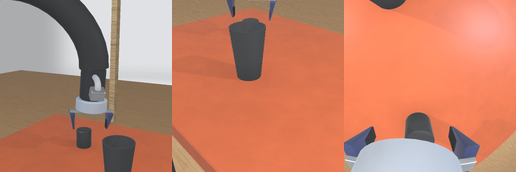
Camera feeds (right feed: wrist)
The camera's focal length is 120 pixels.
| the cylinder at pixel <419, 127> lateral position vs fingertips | Right 0.9 centimeters |
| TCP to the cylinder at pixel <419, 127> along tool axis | 2.3 centimeters |
